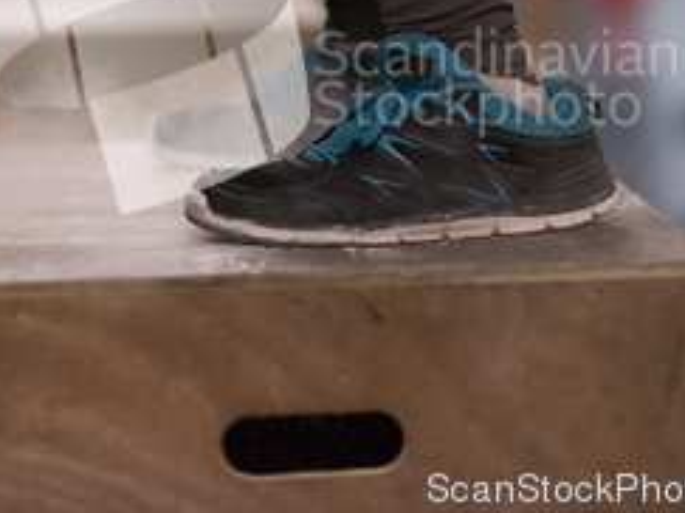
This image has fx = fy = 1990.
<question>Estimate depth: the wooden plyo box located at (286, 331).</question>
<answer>Approx. 1.18 metres</answer>
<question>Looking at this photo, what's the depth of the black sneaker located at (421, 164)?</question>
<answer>Approx. 1.26 metres</answer>
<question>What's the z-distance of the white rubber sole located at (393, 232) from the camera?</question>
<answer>Approx. 1.25 metres</answer>
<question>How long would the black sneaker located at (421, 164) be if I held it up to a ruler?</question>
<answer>Approx. 0.27 metres</answer>
